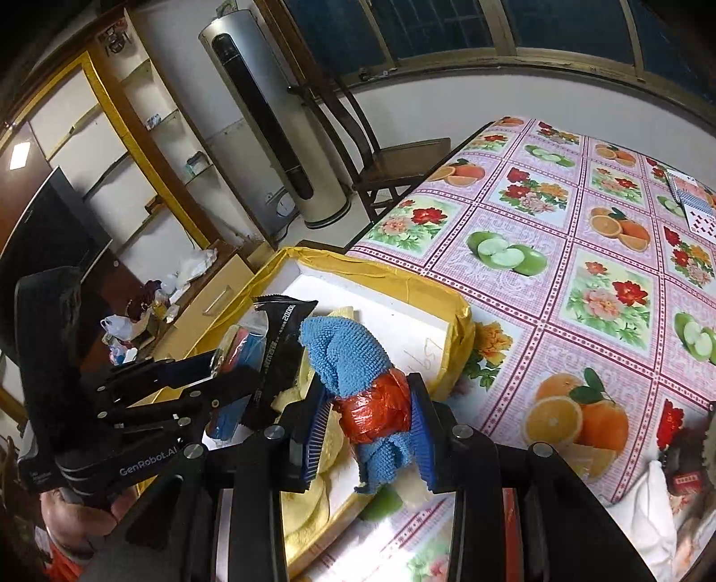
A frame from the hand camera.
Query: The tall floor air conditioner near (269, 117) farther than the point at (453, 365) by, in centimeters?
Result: 112.6
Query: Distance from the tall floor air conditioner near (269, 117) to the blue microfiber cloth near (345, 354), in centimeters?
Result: 174.8
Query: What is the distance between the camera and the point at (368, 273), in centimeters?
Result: 24.0
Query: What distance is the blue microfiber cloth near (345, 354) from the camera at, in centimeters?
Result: 11.0
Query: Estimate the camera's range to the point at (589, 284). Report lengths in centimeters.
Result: 19.5
